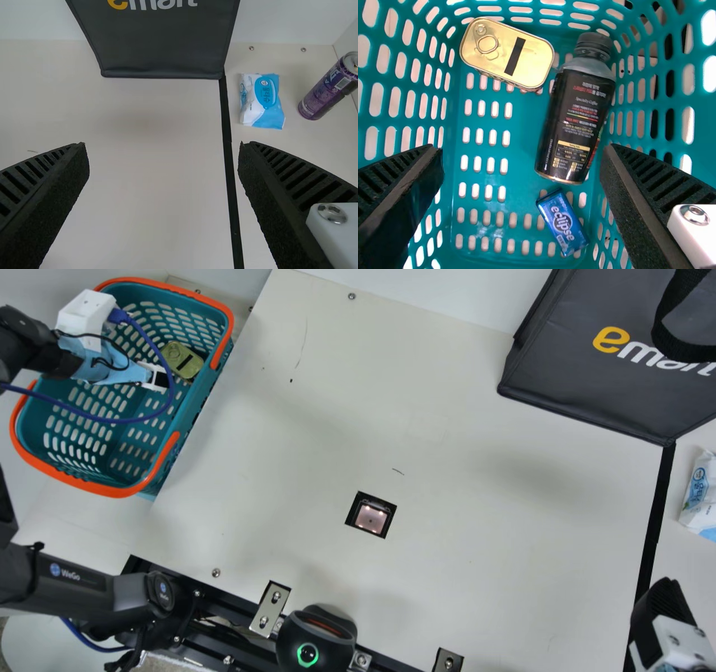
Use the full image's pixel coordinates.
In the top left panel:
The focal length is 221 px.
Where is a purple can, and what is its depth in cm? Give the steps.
Position in the image: (327, 92)
Endpoints: (322, 77), (344, 97)
Size in the image = √((344 - 322)² + (97 - 77)²) = 30 px
True size ≈ 5.3 cm
Depth = focal length × true size / size in the image = 221 × 5.3 / 30 = 39.0 cm
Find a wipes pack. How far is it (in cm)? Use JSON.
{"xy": [261, 100], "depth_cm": 45.3}
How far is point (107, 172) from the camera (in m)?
0.442
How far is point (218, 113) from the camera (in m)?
0.503
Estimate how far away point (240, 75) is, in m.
0.550
